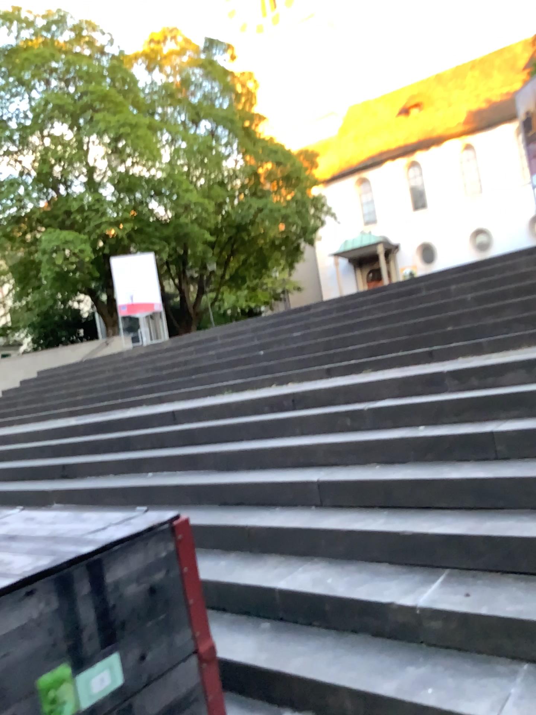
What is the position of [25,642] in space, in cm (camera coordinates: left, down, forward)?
(57, 69, 140)

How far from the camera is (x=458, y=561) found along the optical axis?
2361 millimetres

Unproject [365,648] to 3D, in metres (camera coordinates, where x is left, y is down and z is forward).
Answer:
(-0.36, 1.10, 2.17)

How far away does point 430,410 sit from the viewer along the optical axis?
344cm

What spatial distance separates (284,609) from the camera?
2.52 m

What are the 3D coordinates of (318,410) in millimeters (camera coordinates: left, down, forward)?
(-360, 425, 4117)

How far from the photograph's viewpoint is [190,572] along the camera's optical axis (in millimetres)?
1825

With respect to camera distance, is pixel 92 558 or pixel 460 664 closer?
pixel 92 558

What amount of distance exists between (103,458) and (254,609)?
261 cm

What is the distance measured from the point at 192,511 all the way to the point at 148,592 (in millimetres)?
1892

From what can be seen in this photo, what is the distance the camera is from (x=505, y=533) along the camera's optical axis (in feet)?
7.77

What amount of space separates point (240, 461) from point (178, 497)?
48 cm

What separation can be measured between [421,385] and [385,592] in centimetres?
171

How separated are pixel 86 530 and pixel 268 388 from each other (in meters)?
3.21

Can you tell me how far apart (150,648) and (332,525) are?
1.36 meters

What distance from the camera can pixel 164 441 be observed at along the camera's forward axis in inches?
186

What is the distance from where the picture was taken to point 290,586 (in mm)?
2553

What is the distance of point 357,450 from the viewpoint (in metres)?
3.38

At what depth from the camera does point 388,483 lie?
9.71 ft
